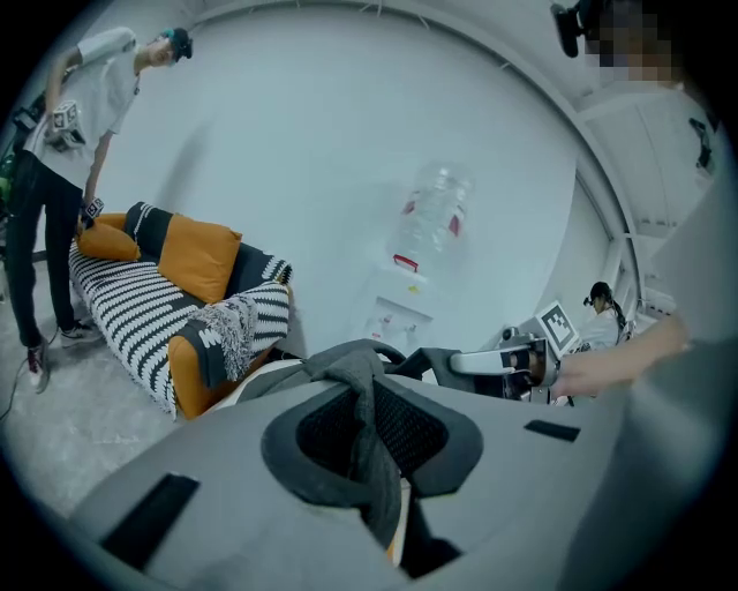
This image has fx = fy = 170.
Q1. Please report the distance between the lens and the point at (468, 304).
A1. 99.4 cm.

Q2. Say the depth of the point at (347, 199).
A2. 83.1 cm.

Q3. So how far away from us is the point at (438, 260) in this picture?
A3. 64.8 cm.

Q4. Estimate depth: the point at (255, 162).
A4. 74.6 cm.

